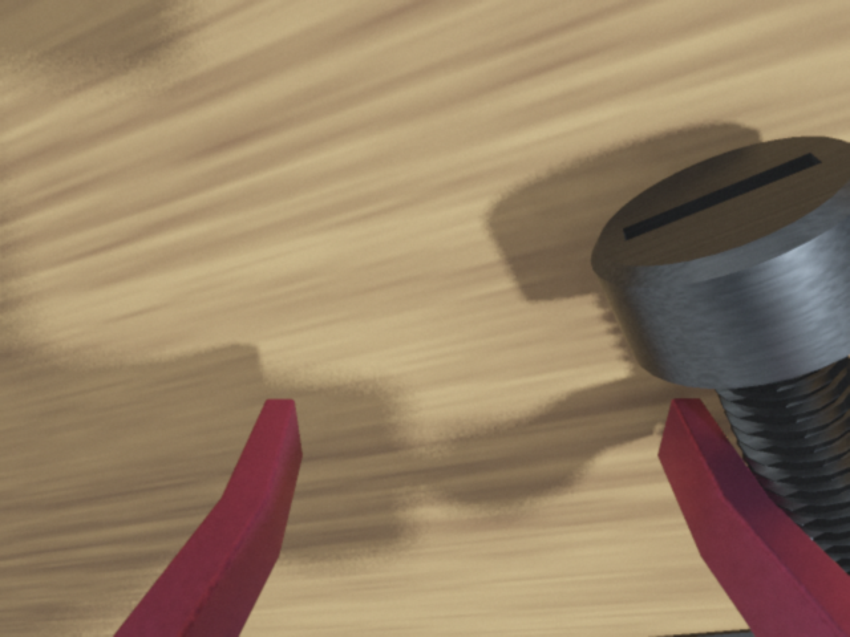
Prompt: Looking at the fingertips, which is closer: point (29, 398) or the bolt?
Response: the bolt

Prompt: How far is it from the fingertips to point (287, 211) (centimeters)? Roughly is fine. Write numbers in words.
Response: six centimetres

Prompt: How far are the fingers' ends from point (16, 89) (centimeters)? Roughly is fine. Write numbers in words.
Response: eleven centimetres

